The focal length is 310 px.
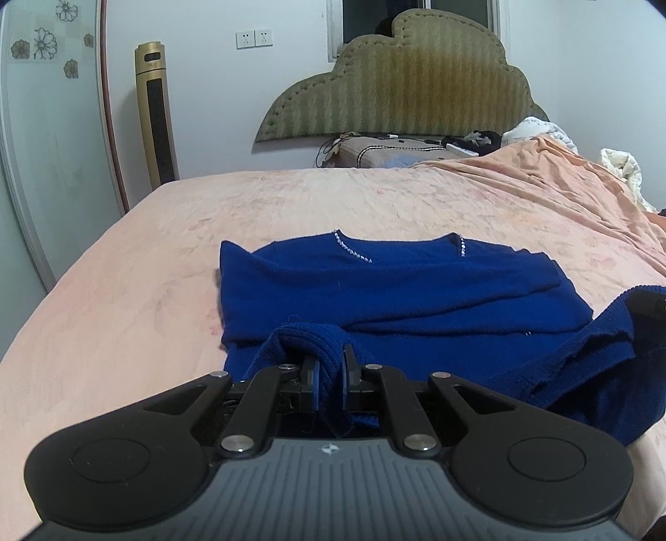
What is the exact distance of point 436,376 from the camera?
0.089 meters

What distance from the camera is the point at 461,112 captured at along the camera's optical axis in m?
1.517

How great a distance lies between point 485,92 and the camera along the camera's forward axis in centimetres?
146.3

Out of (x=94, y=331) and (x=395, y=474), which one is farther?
(x=94, y=331)

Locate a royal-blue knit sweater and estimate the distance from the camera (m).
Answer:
(396,287), 0.327 m

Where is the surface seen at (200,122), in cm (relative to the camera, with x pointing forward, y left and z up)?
(126.8, 60.8, 72.5)

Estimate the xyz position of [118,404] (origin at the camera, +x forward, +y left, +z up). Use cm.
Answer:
(20.5, 17.9, -11.2)

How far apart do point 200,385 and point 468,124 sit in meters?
1.970

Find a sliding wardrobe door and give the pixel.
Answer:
(38, 146)

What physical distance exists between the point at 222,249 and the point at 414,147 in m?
1.172

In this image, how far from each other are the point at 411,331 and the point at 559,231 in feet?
1.433

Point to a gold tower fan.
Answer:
[156, 112]

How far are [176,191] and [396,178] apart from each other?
52.8 centimetres

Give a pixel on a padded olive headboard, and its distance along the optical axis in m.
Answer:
[408,83], 1.362 m

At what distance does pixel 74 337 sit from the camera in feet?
0.865

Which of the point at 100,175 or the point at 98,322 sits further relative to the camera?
the point at 100,175

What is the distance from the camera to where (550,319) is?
28.1 cm

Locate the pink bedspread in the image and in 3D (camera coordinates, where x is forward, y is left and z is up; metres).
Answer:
[125,291], at (0.337, 0.258, -0.022)

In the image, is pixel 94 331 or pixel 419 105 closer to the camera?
pixel 94 331

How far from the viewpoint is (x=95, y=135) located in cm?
100.7

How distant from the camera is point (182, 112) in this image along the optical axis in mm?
1214

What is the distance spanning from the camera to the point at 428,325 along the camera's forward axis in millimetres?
287

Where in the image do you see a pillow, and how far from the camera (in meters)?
(387, 152), 1.102 meters
